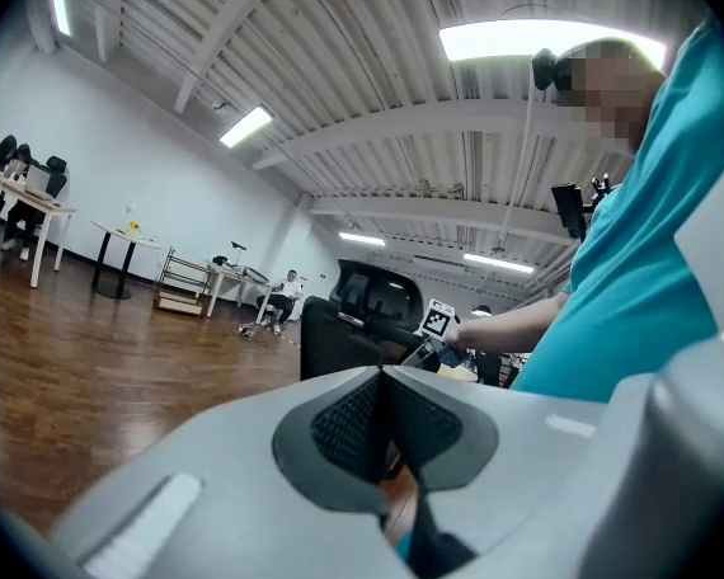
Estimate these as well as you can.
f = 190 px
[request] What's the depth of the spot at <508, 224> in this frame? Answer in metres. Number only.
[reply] 2.74
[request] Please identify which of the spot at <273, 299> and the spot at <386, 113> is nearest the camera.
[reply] spot at <386, 113>
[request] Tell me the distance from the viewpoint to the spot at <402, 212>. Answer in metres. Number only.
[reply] 3.63
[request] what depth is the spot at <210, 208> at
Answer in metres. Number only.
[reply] 2.89
